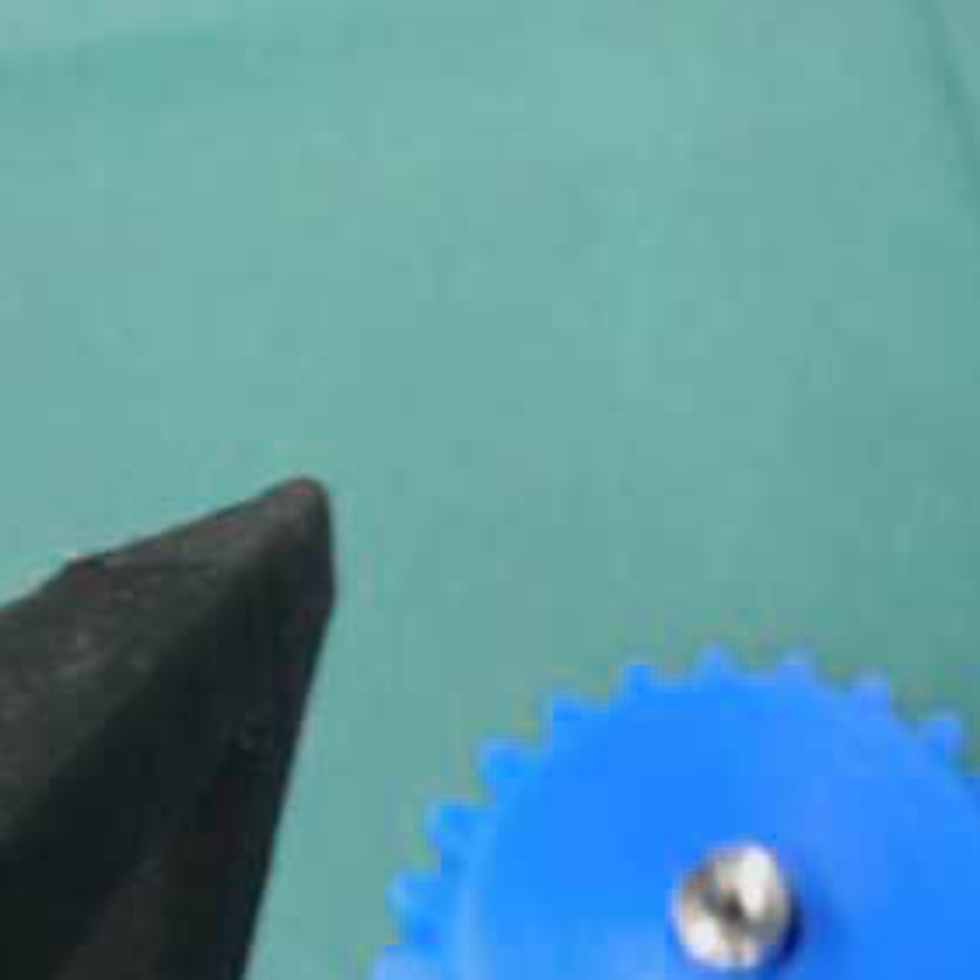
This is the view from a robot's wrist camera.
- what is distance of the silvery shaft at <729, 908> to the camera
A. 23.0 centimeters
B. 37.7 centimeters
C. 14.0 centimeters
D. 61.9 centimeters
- A
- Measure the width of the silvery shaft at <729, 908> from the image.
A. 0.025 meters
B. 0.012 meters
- B
